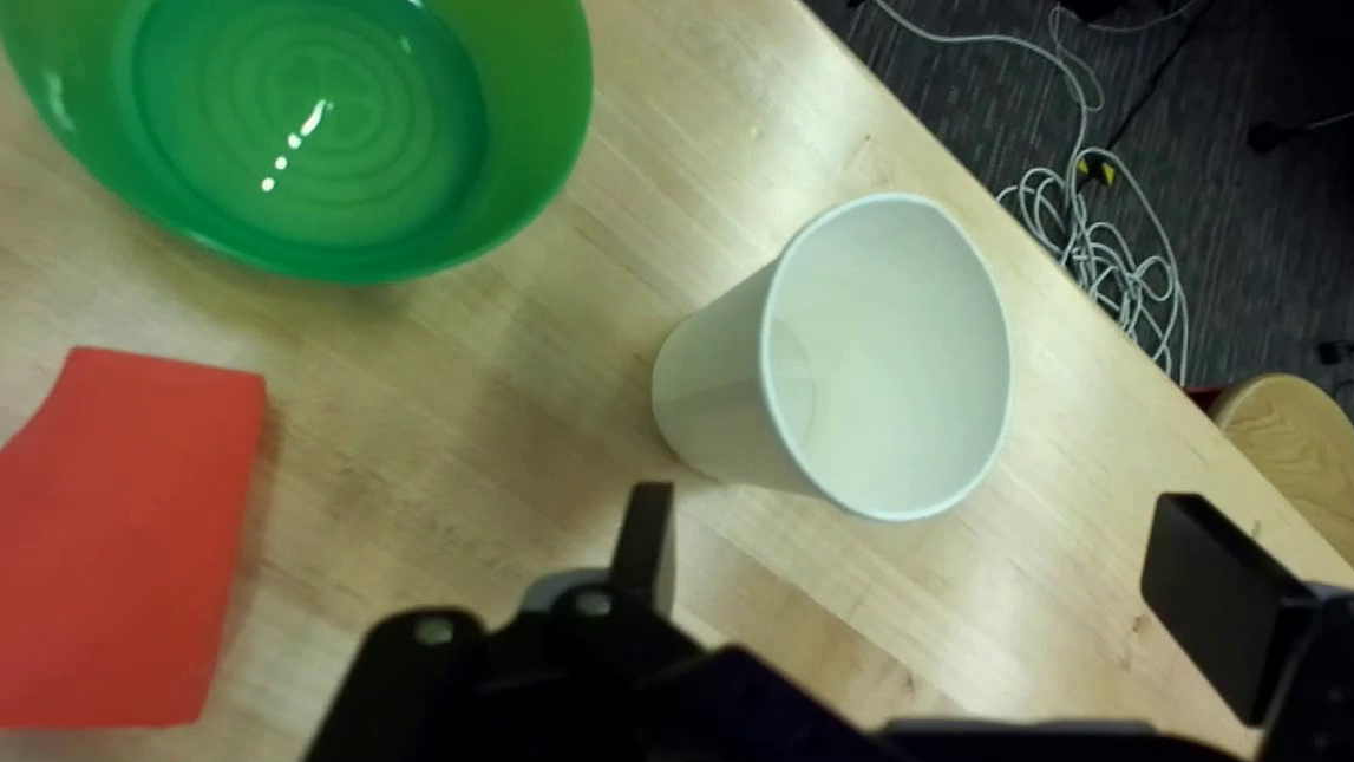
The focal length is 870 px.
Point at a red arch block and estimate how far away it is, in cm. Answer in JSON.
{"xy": [124, 542], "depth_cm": 18.0}
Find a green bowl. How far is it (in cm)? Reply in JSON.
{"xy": [536, 141], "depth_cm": 23.8}
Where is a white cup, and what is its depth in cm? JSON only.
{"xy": [726, 396], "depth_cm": 20.9}
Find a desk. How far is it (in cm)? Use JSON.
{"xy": [695, 178], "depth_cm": 29.1}
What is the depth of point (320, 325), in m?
0.234
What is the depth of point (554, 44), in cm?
23.0
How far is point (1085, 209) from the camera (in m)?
1.946
